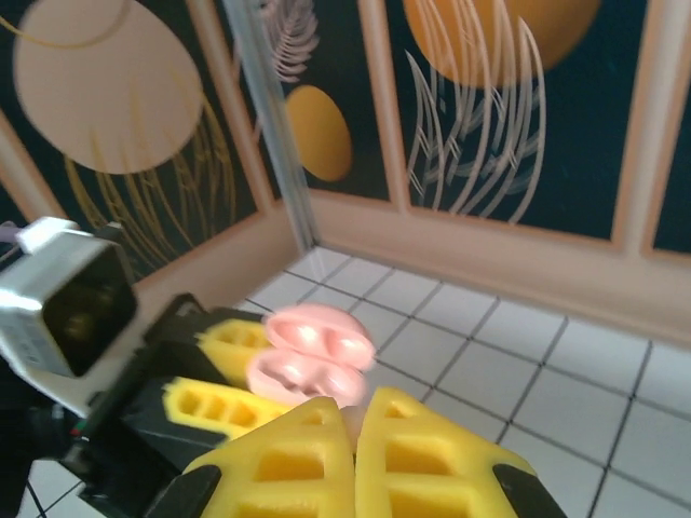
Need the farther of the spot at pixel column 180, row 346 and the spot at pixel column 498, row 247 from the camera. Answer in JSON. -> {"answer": "spot at pixel column 498, row 247"}
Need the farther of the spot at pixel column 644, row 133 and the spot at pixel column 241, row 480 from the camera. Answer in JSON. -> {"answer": "spot at pixel column 644, row 133"}
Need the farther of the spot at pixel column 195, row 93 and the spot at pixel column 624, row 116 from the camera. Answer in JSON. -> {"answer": "spot at pixel column 195, row 93"}
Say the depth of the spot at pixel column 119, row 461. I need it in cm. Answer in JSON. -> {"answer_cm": 16.9}
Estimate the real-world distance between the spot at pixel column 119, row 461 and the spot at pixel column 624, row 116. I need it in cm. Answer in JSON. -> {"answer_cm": 54.5}
